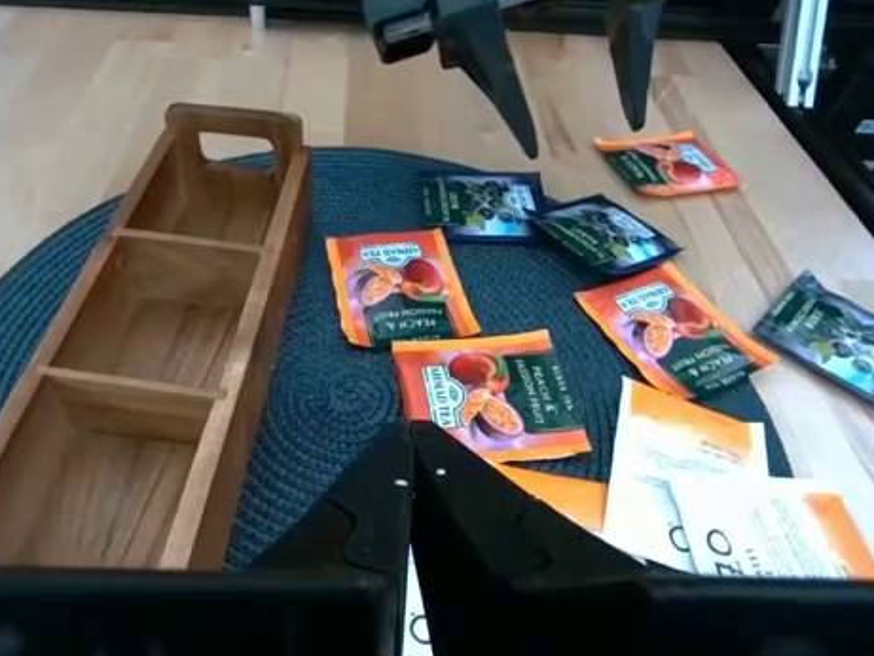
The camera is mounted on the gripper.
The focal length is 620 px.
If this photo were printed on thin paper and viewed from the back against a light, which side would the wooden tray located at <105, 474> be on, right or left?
right

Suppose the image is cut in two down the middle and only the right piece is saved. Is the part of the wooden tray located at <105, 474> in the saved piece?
no

